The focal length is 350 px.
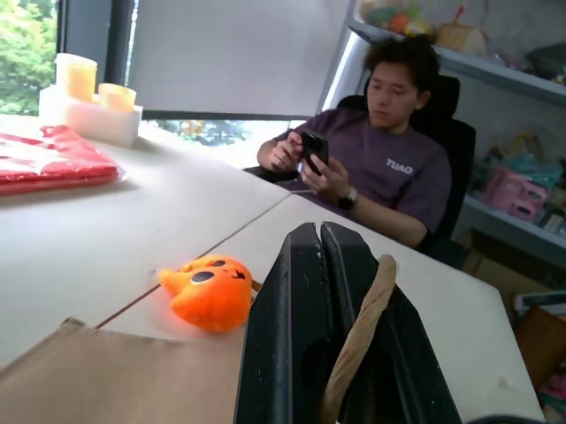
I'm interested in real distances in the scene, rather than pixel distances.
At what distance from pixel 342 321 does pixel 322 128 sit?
1177mm

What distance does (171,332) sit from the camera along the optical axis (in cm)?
28.5

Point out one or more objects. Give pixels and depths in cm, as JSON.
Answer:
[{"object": "seated person", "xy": [389, 150], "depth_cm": 106.5}]

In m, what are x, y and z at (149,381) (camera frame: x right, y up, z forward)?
(-0.092, -0.117, 0.238)

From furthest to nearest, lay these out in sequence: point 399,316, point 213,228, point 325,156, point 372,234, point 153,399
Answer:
point 325,156, point 372,234, point 213,228, point 153,399, point 399,316

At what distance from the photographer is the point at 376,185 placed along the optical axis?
105.3cm

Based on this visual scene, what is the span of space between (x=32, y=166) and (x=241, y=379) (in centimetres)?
46.2

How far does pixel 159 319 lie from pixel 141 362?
0.159 ft

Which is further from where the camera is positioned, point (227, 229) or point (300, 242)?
point (227, 229)

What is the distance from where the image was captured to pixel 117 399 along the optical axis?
218 millimetres

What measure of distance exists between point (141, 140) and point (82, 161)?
22.7 centimetres

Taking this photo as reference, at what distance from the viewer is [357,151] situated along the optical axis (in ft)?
3.60

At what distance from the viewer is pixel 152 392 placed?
231 mm

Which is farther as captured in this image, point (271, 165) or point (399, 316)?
point (271, 165)

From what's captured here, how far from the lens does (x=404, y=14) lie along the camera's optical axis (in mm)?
1388

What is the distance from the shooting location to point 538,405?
1.157ft

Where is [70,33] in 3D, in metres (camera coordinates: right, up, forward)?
(-0.581, 0.492, 0.943)

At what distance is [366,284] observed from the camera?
2.57 inches
